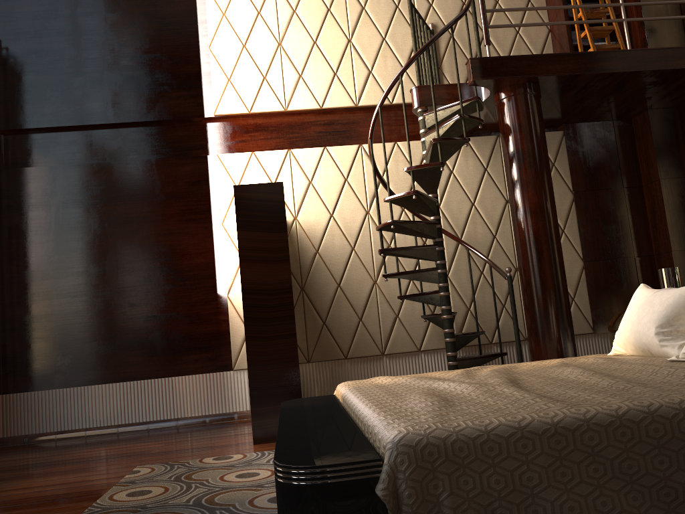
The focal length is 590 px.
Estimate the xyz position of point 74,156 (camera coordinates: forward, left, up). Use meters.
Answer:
(4.89, 2.21, 0.83)

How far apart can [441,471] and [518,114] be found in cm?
343

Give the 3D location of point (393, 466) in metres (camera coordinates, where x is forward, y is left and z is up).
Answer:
(1.24, -0.11, -0.44)

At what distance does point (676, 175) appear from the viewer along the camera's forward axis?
496 cm

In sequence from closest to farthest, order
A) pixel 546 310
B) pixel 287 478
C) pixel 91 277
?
pixel 287 478 < pixel 546 310 < pixel 91 277

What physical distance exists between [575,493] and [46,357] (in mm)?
4361

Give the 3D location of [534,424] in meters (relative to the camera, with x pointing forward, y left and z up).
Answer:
(1.28, -0.41, -0.36)

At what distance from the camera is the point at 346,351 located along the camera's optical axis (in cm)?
477

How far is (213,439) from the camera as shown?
379 cm

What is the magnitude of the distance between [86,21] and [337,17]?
2111 mm

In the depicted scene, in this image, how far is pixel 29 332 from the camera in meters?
4.61

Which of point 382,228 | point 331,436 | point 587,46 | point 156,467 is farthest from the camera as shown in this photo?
point 587,46

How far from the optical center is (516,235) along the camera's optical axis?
4.18 meters

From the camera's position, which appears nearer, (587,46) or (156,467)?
(156,467)

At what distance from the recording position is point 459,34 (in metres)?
5.22

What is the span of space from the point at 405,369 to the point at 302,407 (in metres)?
2.62

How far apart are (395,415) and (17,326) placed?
409cm

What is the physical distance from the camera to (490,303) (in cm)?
492

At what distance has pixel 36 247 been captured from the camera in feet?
15.4

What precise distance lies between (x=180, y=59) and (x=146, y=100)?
0.45 metres

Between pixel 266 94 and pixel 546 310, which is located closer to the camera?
pixel 546 310

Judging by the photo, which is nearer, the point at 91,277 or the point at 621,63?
the point at 621,63

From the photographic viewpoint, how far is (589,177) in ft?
16.9
